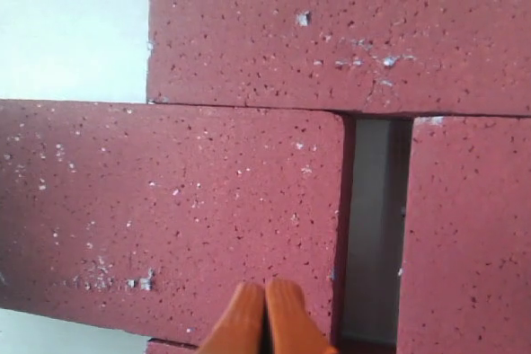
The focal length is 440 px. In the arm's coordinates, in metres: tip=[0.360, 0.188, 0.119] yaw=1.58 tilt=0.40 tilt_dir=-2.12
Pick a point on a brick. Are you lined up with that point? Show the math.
Brick: at (479, 318)
Where the gripper would land: (328, 240)
Offset right in the picture: about 0.064 m
Offset up in the picture: about -0.026 m
Picture right, in the arm's axes = (cos(yaw), sin(yaw)) = (cos(1.58), sin(1.58)) = (-0.009, 1.000)
Picture up, in the arm's axes = (-sin(yaw), cos(yaw)) = (-1.000, -0.009)
Move = offset right * picture right + offset up * picture up = 0.064 * (-0.009, 1.000) + (-0.026) * (-1.000, -0.009) = (0.025, 0.064) m
New position = tip + move = (0.360, 0.188) + (0.025, 0.064) = (0.385, 0.252) m
Distance to move = sqrt(0.025^2 + 0.064^2) = 0.069 m
Lined up (within 0.02 m)? 0.069 >= 0.02, so no
